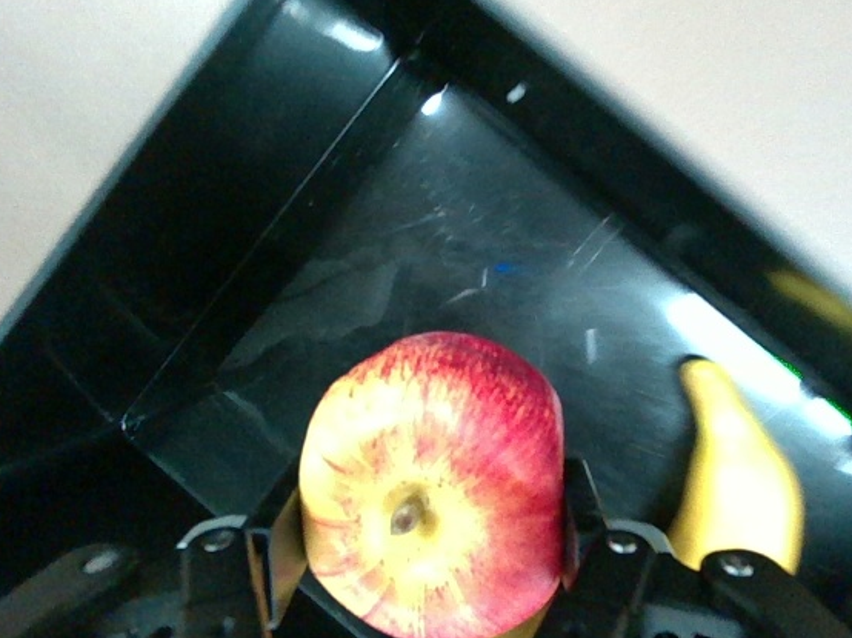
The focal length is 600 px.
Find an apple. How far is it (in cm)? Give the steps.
Pixel: (432, 485)
Endpoints: (300, 488), (562, 488)
Span in pixels = 562 - 300 = 262 px
Physical span ~ 5.9 cm
Depth = focal length * physical span / span in pixels = 600 * 5.9 / 262 = 13.5 cm
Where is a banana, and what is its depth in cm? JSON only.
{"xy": [743, 498], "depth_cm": 22.4}
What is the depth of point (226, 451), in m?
0.275
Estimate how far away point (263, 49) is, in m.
0.181
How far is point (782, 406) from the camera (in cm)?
25.1
